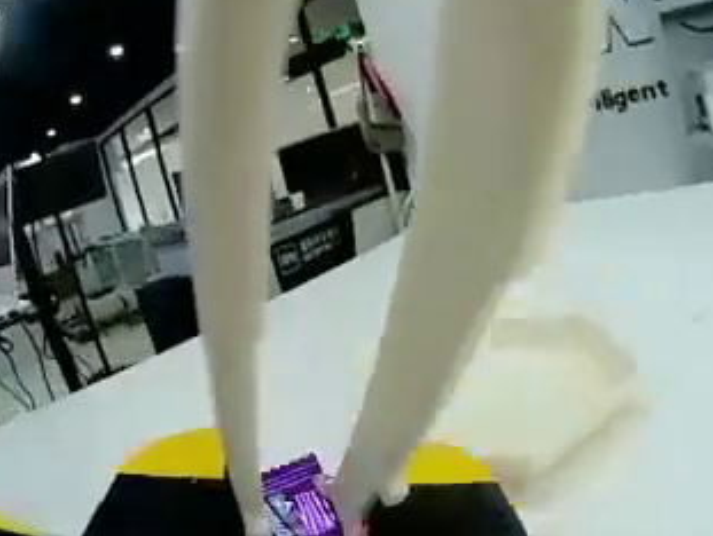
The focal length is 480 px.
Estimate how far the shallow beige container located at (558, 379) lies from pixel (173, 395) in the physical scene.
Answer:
about 44 centimetres
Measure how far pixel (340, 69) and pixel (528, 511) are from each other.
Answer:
about 372 centimetres
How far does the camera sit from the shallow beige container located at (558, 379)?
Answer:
about 37 centimetres
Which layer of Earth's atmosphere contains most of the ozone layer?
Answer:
Most of the ozone layer is in the stratosphere.
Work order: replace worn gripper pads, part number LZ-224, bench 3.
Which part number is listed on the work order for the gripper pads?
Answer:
The part number listed is LZ-224.
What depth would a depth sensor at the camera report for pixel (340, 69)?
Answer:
about 356 centimetres
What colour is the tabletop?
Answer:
White
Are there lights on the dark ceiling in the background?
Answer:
Yes, there are.
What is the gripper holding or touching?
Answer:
It is holding a small, shiny purple wrapped packet.
